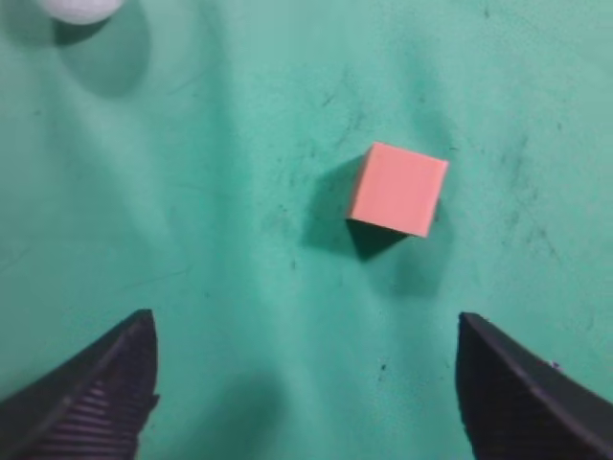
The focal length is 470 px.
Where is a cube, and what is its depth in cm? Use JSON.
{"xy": [398, 184], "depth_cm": 18.0}
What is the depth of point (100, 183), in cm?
20.8
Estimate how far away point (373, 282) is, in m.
0.206
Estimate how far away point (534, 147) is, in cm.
21.1
